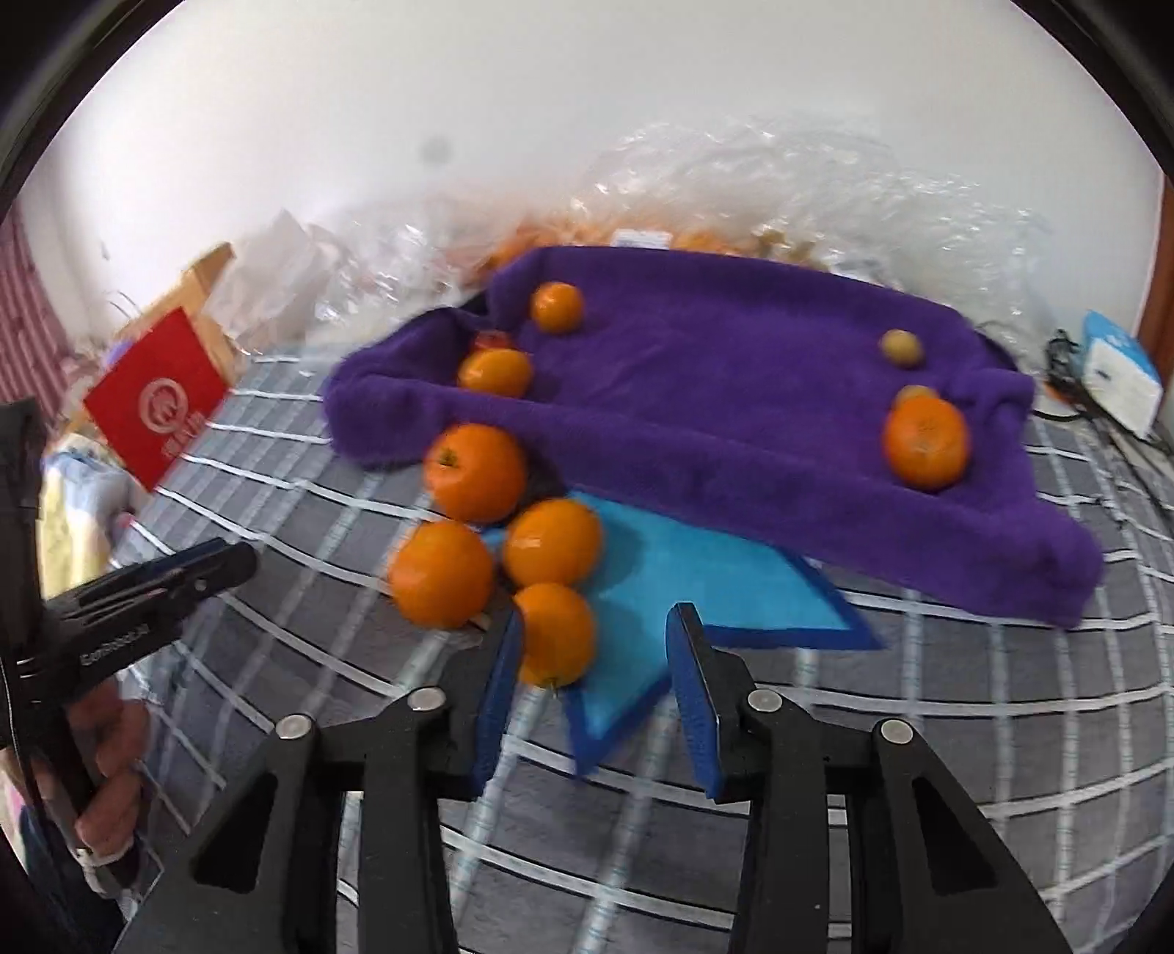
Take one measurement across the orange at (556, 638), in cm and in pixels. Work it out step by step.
Real span ≈ 3.3 cm
Endpoints: (551, 582), (561, 686)
Apparent span = sqrt((561 - 551)^2 + (686 - 582)^2) = 104 px
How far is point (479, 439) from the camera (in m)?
0.174
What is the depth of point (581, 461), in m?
0.179
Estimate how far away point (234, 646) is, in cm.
15.1
